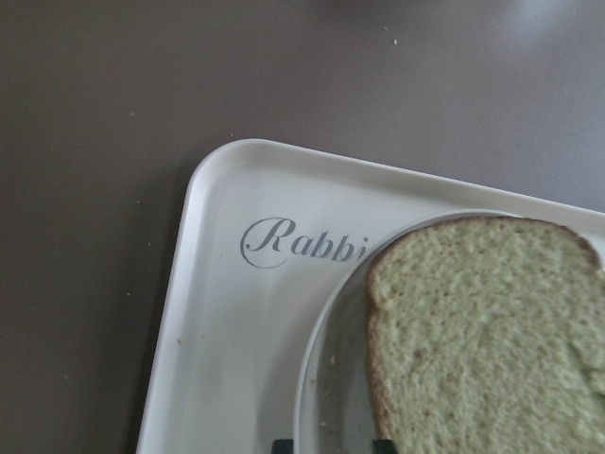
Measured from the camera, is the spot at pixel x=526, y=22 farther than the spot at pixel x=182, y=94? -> yes
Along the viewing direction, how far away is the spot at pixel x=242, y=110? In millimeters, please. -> 239 mm
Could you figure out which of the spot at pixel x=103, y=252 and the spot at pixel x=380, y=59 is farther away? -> the spot at pixel x=380, y=59
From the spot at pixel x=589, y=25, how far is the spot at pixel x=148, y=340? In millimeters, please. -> 373 mm
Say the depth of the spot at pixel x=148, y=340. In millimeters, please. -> 199 mm
